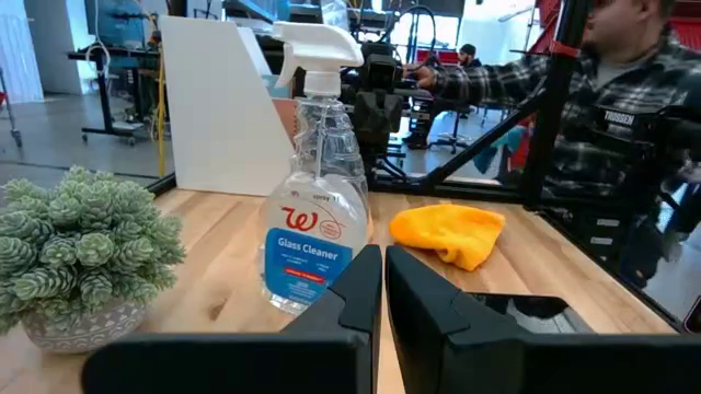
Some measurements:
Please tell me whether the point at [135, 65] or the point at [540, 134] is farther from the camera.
point at [135, 65]

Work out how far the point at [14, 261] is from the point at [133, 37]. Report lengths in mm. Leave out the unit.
4251

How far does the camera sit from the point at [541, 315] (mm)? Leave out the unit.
405

